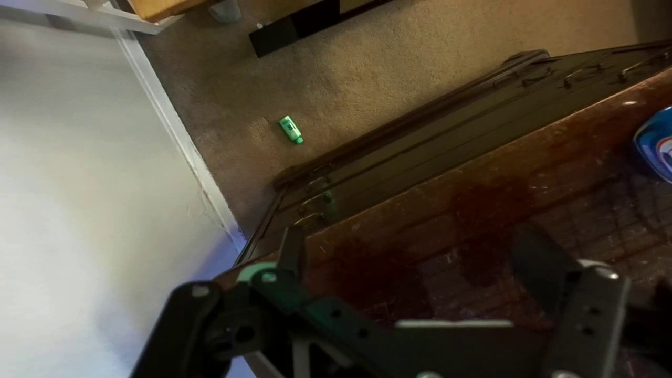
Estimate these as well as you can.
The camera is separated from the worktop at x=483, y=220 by 540 millimetres.
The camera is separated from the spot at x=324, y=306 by 94 millimetres.
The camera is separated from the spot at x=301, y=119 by 1260 millimetres.
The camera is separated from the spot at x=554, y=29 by 1174 millimetres.
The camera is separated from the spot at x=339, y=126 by 1262 millimetres.
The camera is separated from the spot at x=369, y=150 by 1053 millimetres.
